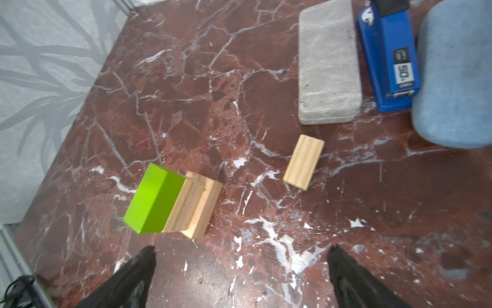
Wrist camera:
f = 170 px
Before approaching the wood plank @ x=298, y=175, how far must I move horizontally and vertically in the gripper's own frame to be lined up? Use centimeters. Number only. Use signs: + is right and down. 7, 3
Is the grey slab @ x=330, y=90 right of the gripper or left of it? right
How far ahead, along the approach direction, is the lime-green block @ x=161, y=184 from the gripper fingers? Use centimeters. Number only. 8
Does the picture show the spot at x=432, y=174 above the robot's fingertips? yes
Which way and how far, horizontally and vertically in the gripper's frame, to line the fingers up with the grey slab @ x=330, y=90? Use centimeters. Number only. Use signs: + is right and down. 11, -6
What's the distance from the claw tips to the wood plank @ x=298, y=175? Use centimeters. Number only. 14
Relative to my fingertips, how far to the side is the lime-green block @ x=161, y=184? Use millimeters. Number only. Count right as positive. -75
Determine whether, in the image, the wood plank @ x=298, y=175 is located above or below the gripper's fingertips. above
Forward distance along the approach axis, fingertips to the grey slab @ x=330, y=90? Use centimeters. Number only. 15
